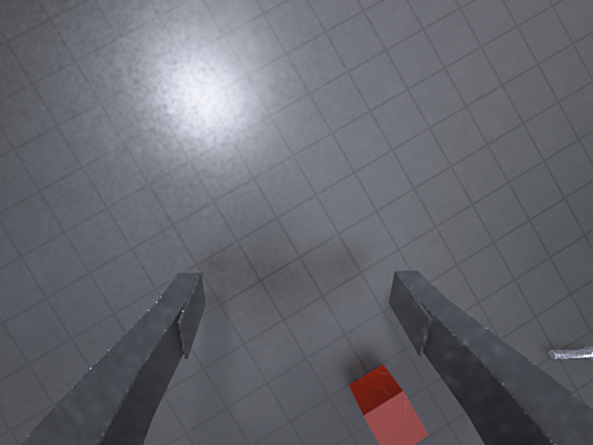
Distance and direction, both horizontal and vertical, from the gripper's aim to the bolt located at [574, 353] (mm)? Just the number. Positive means right and down.
(156, 54)

Find the gripper displacement, left-right and up-down in the camera view, that aligns it with the block located at [387, 409]. Use mm. Just the number. Positive means right and down.
(43, 59)

How far left or right, up or down, and forward or back must the fingertips move to reach the spot at pixel [254, 232] (mm)? Just the number. Positive means right and down and forward.
(-20, -11, 32)

Tell me if the spot at pixel [453, 141] is further right than the fingers.
yes

Camera-to-spot at pixel [453, 141] range (mm)? Just the number.
144

I need to center on the spot at pixel [131, 79]. Shift left or right?
left

vertical offset of the spot at pixel [131, 79] from the tool axis in the gripper's frame (mm)? Just the number. Use signs: + is down.
-86

if the hand moves 100mm straight ahead, does it still fall short of the spot at pixel [131, 79]
no

